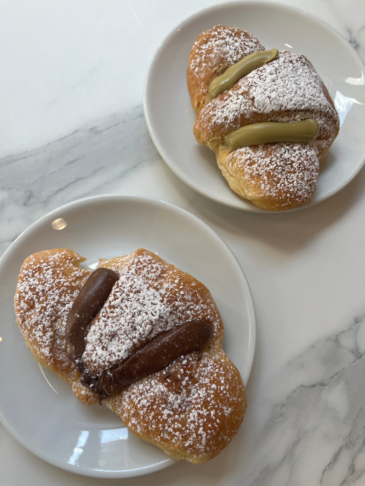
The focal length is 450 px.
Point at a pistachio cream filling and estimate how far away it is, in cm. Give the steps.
Location: (272, 133)
Edges: (223, 139), (318, 129)
Size in pixels = √((318 - 223)² + (139 - 129)²) = 96 px
Actual size ≈ 6.0 cm
Distance = focal length × actual size / size in pixels = 450 × 6.0 / 96 = 28.1 cm
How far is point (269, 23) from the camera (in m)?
0.327
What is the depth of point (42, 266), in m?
0.258
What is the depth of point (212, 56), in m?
0.295
